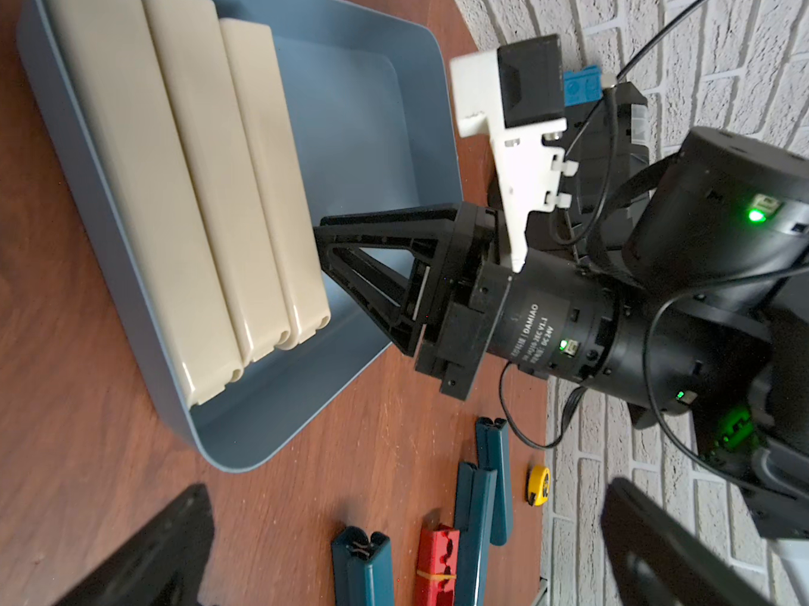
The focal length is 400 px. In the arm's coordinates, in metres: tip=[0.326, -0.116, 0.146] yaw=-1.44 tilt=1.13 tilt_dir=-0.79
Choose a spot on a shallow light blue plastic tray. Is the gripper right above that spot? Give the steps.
Shallow light blue plastic tray: pixel (359, 60)
Spot straight below the gripper: (173, 427)
Offset right in the picture ≈ 0.135 m
Offset up in the picture ≈ 0.215 m
Picture right, in the arm's axes = (cos(yaw), sin(yaw)) = (cos(-1.44), sin(-1.44)) = (0.130, -0.991)
Picture up, in the arm's axes = (-sin(yaw), cos(yaw)) = (0.991, 0.130)
Move = offset right × picture right + offset up × picture up = 0.135 × (0.130, -0.991) + 0.215 × (0.991, 0.130) = (0.231, -0.106) m
New position = tip + move = (0.326, -0.116) + (0.231, -0.106) = (0.557, -0.222) m
Length of the move = √(0.231² + (-0.106)²) = 0.254 m
Lined up (within 0.02 m)? 0.254 ≥ 0.02, so no
